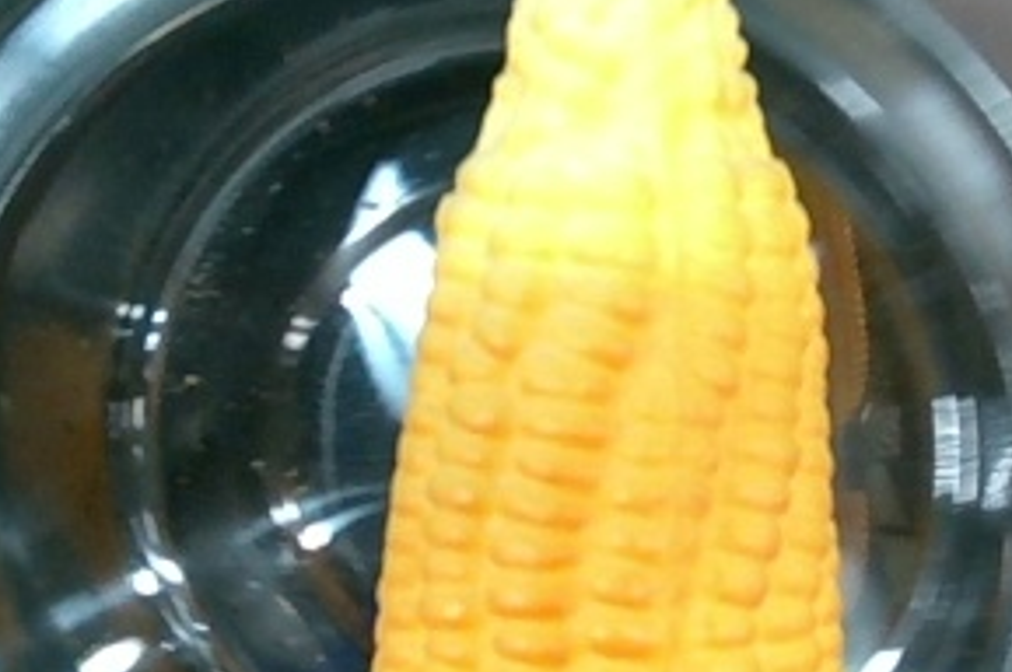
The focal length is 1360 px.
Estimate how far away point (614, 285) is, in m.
0.12
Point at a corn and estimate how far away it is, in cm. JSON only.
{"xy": [607, 561], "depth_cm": 12.3}
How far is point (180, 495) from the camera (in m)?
0.30
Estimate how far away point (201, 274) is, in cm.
27.7
